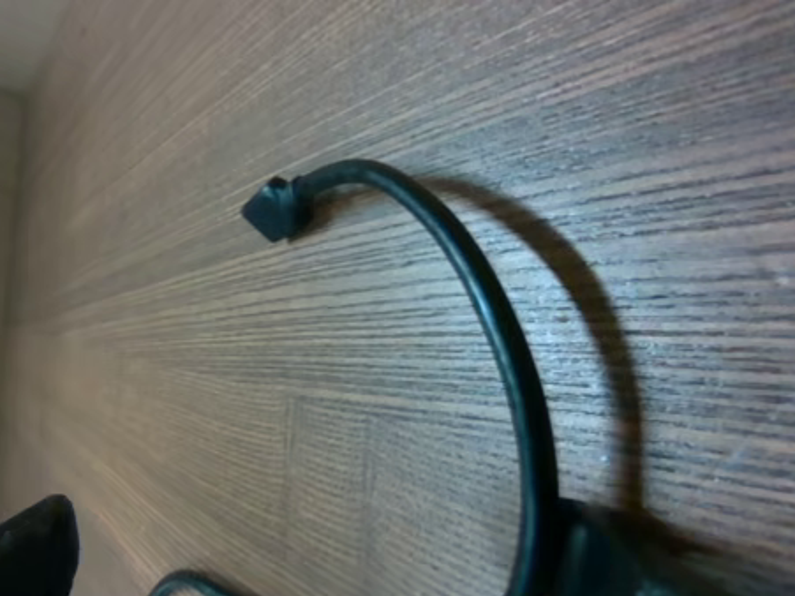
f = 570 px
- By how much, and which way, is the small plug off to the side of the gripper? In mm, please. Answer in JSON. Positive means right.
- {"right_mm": -13}
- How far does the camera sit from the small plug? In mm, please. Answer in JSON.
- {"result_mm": 168}
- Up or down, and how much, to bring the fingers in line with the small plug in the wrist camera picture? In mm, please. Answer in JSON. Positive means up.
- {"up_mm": 29}
